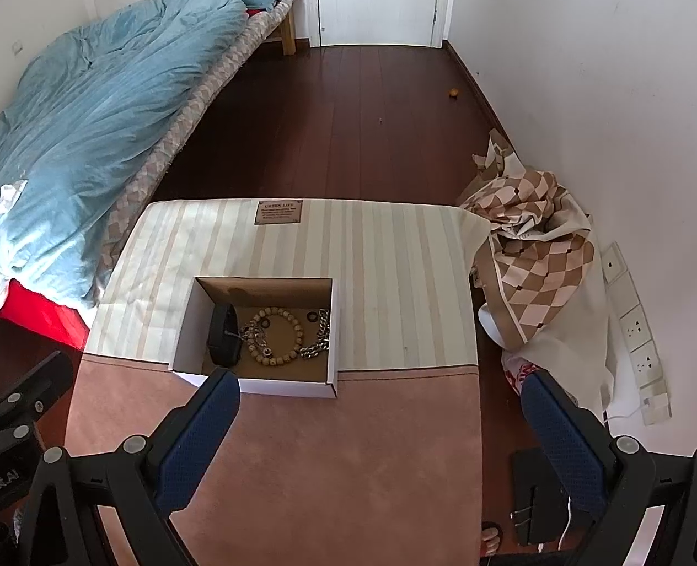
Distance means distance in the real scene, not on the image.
Between the spot at column 443, row 178 and the spot at column 128, row 225, the distance is 106 centimetres.
The spot at column 384, row 488 has a depth from the camera of 32 centimetres.
The distance from the camera to the spot at column 410, row 152 comes out to 129 centimetres.
The spot at column 128, row 225 sits 60 centimetres from the camera.
The spot at column 208, row 404 appears at a camera distance of 9 centimetres.
